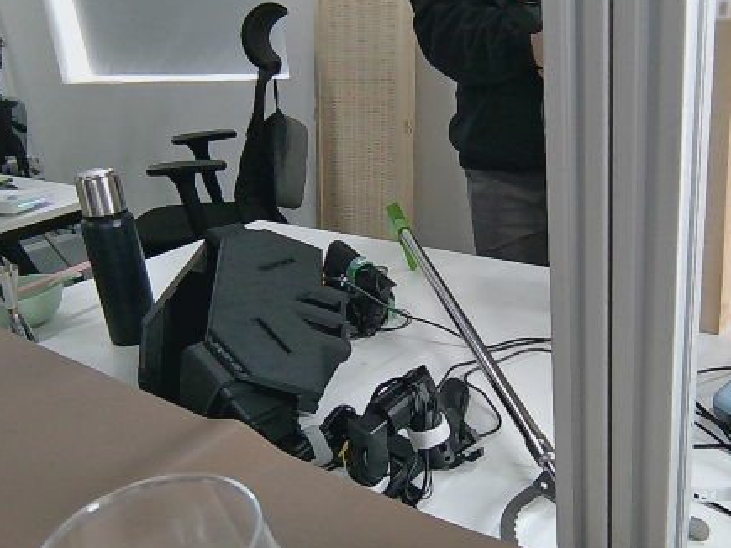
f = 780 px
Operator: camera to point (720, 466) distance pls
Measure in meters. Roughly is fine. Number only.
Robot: 0.69
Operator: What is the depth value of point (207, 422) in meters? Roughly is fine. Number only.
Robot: 0.68
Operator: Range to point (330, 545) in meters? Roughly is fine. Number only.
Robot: 0.51
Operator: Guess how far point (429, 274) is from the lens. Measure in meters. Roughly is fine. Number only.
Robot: 1.07
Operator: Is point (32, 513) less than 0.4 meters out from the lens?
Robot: No
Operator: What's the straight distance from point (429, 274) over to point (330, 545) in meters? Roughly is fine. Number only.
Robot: 0.59
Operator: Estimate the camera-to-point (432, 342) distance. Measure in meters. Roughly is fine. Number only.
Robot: 1.02
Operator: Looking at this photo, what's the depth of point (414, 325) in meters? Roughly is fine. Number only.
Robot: 1.08
